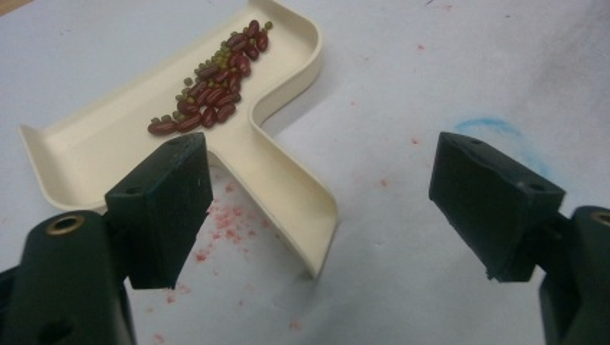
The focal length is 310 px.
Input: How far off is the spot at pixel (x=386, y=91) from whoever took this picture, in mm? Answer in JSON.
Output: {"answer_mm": 181}
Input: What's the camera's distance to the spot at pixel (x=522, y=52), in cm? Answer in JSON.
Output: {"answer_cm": 18.1}
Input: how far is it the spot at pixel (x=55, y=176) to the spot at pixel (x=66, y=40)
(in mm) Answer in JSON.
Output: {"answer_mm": 140}
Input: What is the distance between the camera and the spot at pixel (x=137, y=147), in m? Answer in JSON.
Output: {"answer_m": 0.187}
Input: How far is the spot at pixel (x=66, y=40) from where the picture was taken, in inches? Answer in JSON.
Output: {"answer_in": 10.0}
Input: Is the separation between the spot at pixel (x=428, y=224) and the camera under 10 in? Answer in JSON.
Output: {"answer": true}
